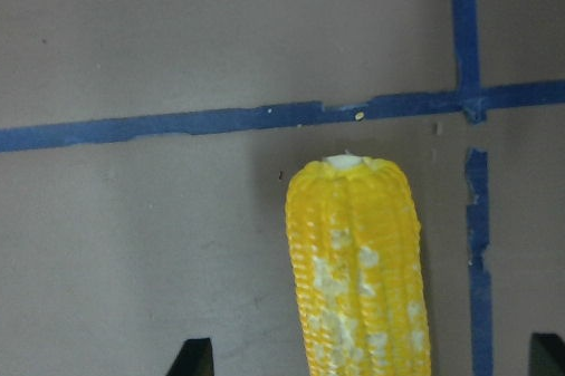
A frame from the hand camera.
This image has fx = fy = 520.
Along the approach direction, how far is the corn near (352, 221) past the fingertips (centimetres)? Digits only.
1.3

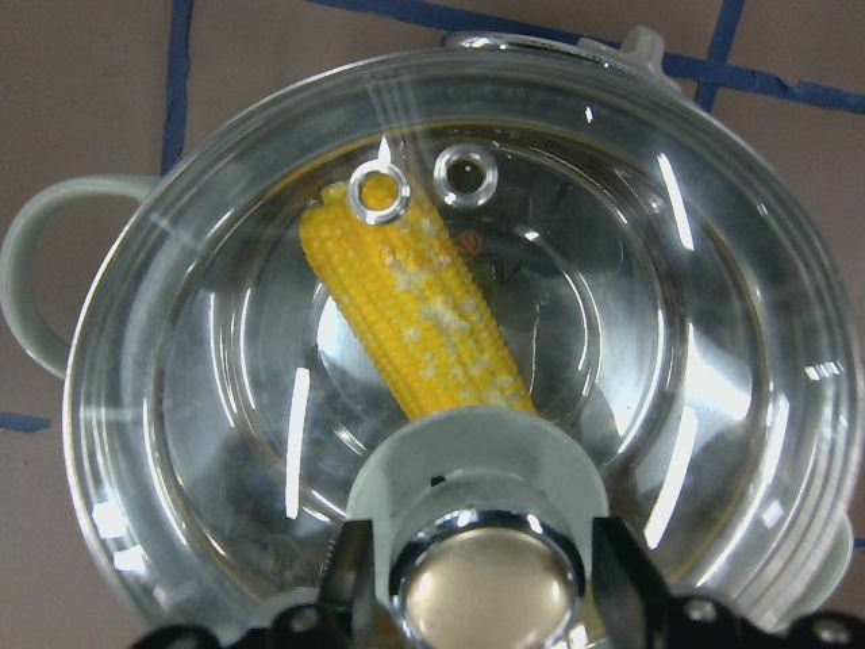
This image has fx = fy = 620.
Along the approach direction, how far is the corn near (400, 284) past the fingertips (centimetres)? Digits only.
7.1

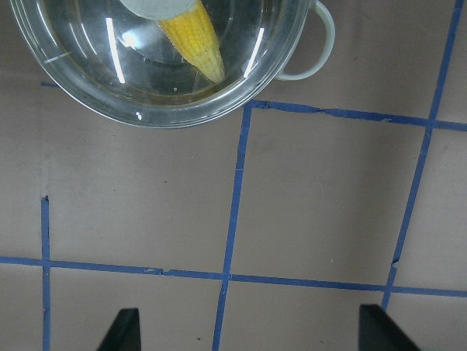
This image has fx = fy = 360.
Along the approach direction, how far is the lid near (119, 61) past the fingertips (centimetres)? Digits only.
24.8

